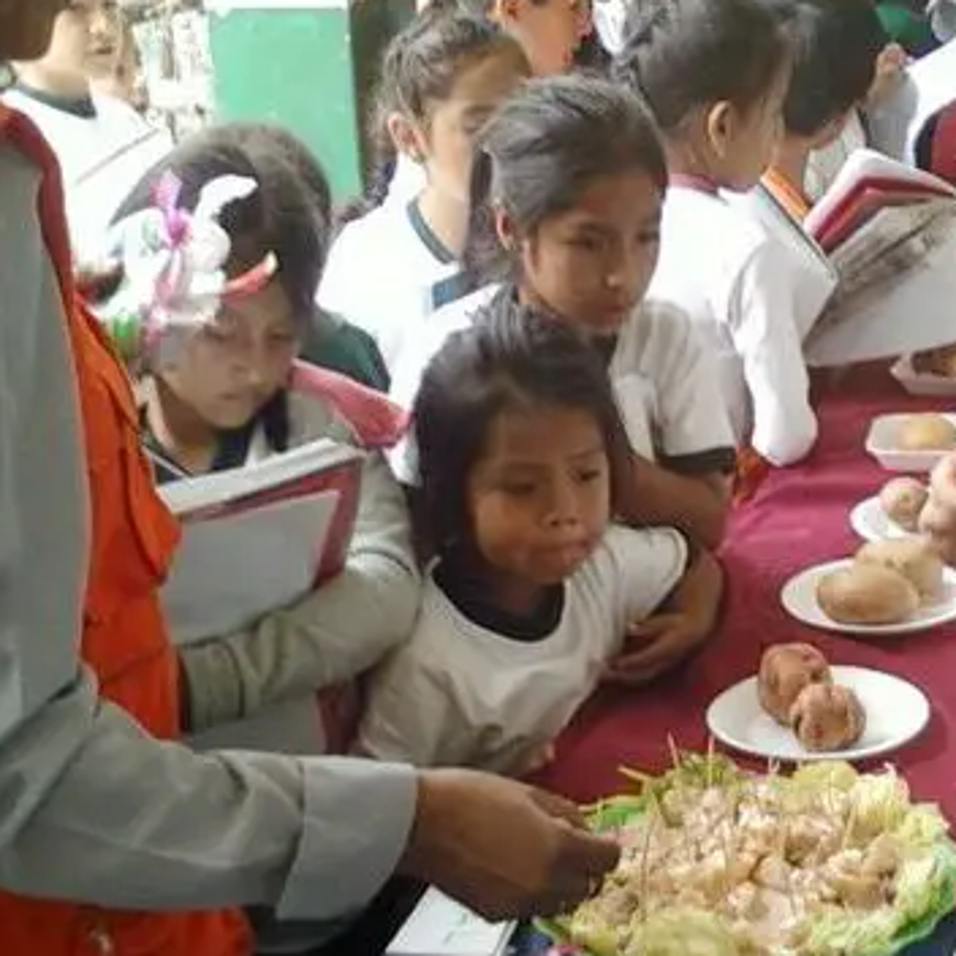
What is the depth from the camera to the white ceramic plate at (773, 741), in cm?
153.9
